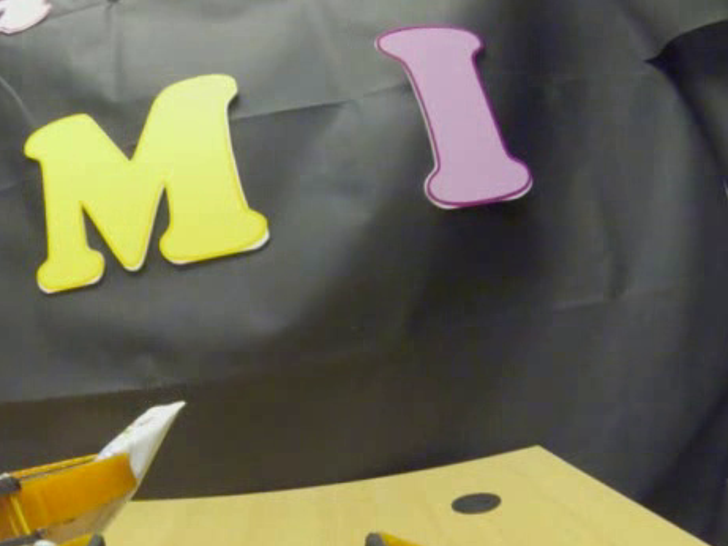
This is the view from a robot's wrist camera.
viewer distance to the point at (401, 313)	24.4 in
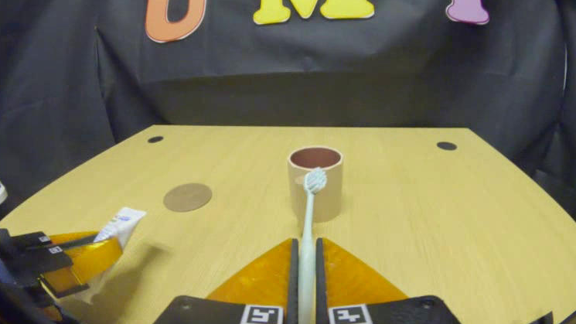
viewer distance to the point at (301, 110)	27.8 in
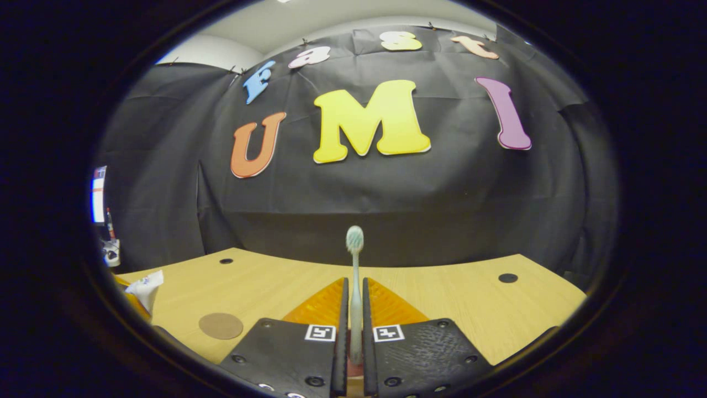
viewer distance to the point at (384, 99)	18.4 in
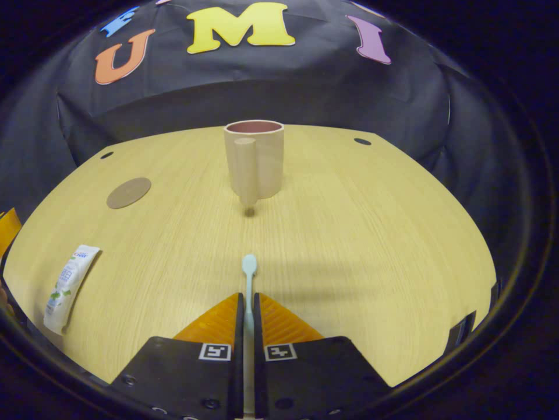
viewer distance to the point at (189, 247)	7.1 in
